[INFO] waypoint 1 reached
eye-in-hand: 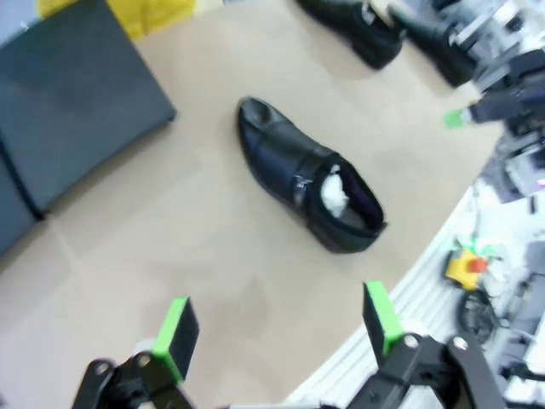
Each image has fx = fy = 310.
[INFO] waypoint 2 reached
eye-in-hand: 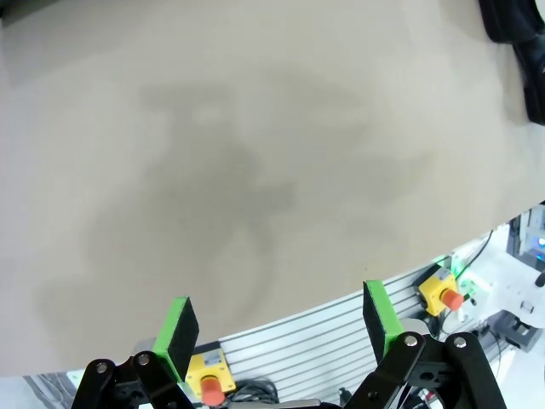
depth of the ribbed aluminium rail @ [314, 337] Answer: 0.562 metres
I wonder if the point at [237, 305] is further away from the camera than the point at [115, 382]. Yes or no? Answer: yes
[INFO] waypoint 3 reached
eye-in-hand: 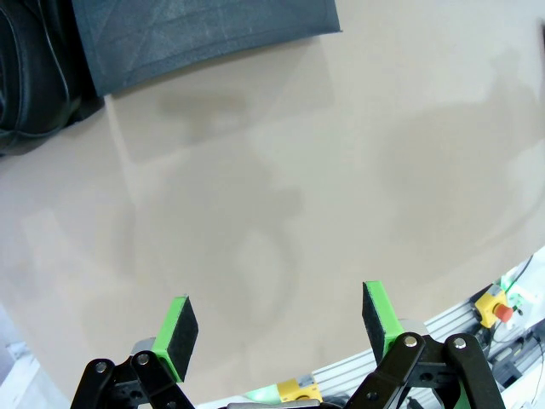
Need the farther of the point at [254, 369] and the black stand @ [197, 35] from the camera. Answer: the point at [254, 369]
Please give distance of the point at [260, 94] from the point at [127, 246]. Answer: 0.210 metres
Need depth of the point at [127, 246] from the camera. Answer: 0.303 metres
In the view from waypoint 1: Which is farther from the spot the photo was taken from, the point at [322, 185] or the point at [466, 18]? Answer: the point at [466, 18]
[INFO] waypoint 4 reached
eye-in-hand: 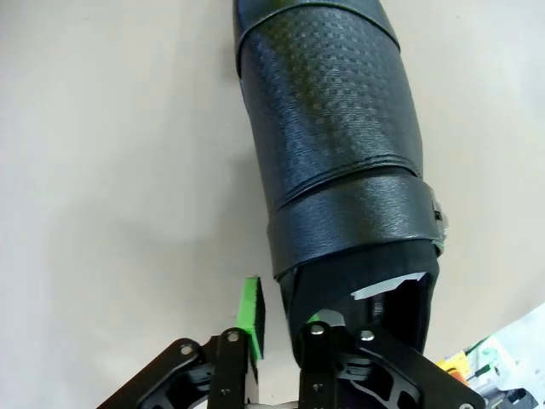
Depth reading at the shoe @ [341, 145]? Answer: 0.110 metres
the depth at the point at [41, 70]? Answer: 0.144 metres
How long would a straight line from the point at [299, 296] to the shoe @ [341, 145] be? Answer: 0.058 metres
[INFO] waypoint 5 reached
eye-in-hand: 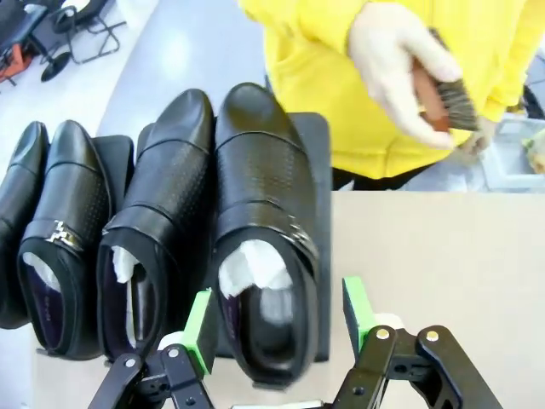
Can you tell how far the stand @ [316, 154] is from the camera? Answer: 0.300 metres
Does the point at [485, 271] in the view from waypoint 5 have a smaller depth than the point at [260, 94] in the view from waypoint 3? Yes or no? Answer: no
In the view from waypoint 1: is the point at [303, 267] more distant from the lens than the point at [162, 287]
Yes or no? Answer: yes
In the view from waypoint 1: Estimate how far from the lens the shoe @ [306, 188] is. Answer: 0.376 metres
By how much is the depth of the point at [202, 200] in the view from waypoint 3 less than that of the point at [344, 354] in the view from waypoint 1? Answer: 0.248 metres
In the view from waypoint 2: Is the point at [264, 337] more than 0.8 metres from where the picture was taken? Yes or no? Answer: no
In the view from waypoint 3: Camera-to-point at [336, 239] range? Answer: 0.347 metres
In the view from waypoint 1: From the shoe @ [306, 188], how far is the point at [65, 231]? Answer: 0.327 metres
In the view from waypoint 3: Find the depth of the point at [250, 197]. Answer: 0.317 metres
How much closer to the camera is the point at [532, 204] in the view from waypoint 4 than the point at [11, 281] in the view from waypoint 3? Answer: 0.080 metres
